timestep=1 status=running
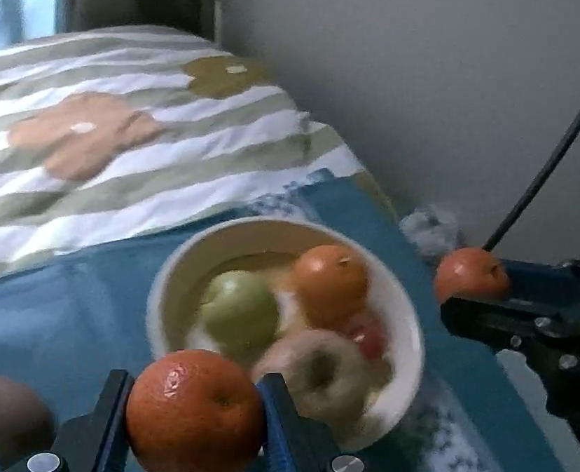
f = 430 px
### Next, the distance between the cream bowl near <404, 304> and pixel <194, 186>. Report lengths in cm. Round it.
46 cm

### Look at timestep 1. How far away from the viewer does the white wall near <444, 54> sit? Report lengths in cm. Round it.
80 cm

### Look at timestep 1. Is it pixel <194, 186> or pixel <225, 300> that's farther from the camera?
Pixel <194, 186>

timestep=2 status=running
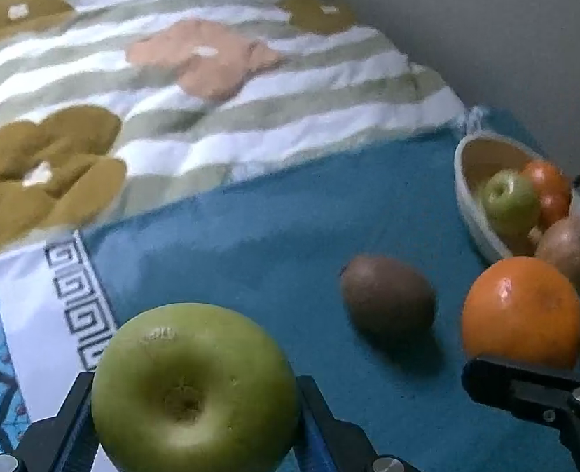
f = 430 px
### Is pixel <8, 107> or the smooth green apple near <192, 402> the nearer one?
The smooth green apple near <192, 402>

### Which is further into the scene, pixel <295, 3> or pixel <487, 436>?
Pixel <295, 3>

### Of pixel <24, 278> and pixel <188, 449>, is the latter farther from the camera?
No

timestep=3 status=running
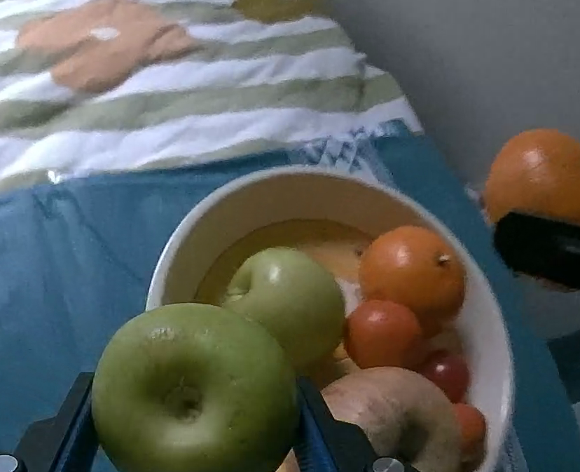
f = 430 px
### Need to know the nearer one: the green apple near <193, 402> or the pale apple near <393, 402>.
The green apple

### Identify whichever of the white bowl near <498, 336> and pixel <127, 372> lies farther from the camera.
The white bowl near <498, 336>

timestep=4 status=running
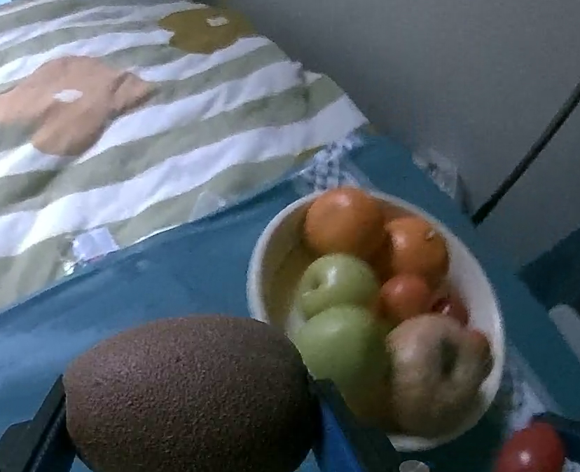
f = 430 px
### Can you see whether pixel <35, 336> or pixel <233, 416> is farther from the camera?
Pixel <35, 336>

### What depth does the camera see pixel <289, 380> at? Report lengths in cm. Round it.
9 cm

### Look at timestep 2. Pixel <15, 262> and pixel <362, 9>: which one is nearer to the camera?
Pixel <15, 262>

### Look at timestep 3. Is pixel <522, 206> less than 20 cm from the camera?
Yes

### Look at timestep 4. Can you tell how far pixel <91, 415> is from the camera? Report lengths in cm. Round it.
8 cm

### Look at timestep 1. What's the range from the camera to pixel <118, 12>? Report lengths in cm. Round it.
118 cm

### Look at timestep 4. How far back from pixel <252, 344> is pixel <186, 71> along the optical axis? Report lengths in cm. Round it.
68 cm

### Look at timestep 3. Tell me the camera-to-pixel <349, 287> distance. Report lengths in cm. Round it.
24 cm

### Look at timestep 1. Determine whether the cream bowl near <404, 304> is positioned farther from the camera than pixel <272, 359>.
Yes

